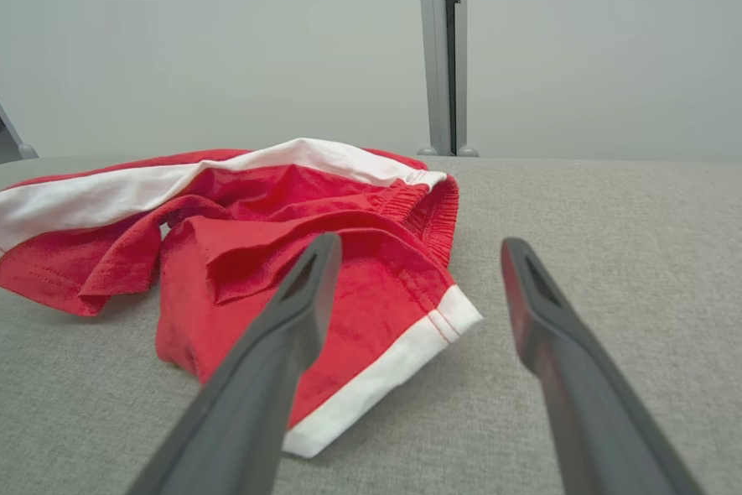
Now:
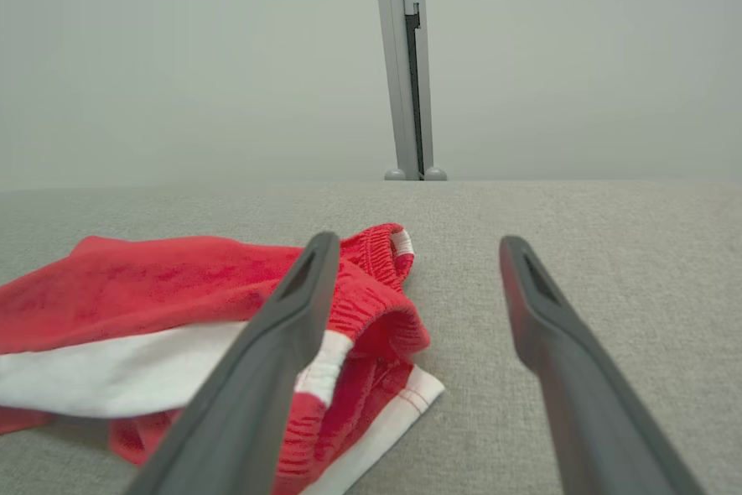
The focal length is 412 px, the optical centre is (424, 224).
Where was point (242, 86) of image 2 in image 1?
[280, 60]
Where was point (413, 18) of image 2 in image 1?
out of view
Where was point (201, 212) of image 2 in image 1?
hidden
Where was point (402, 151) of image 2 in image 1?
[436, 129]
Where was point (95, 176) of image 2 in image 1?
[135, 146]
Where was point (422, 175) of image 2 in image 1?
[454, 154]
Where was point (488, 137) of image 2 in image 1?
[524, 117]
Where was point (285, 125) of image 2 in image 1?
[320, 100]
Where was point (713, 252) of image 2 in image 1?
out of view
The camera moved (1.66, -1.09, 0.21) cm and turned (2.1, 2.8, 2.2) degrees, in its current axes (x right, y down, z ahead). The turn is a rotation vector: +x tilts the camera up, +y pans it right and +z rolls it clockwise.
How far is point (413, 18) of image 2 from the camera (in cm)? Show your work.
In image 1: out of view, so can't triangulate
Depth ~ 59.7 cm
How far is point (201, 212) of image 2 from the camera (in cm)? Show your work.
In image 1: hidden, so can't triangulate
Depth ~ 38.3 cm
